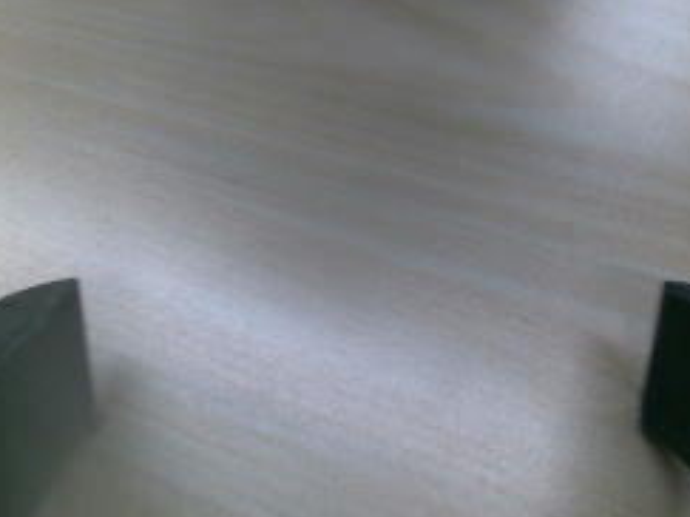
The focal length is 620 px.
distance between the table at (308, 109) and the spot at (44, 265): 62mm
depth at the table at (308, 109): 132mm
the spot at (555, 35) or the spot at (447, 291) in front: the spot at (447, 291)
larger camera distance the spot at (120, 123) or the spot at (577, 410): the spot at (120, 123)
